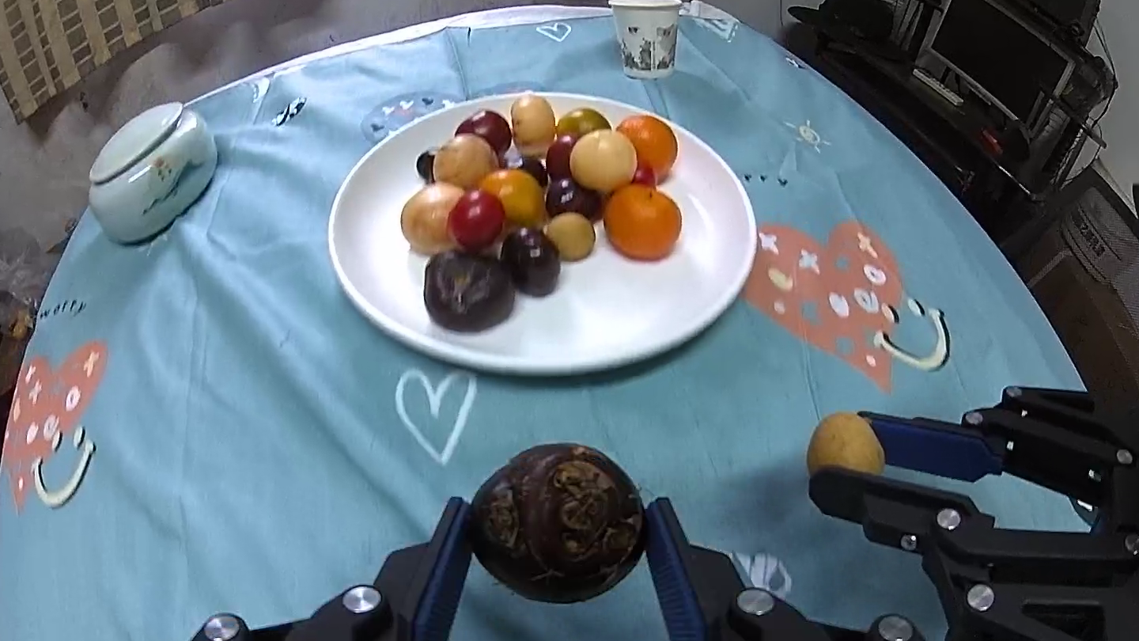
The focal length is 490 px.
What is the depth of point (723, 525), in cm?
20.6
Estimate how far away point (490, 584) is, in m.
0.191
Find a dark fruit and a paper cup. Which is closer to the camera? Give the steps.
Dark fruit: pixel (558, 519), depth ≈ 10.7 cm
Paper cup: pixel (646, 23), depth ≈ 35.9 cm
Comparison: 10.7 < 35.9
Closer: dark fruit
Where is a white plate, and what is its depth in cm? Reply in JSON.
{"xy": [611, 312], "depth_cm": 25.7}
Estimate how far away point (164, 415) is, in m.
0.220
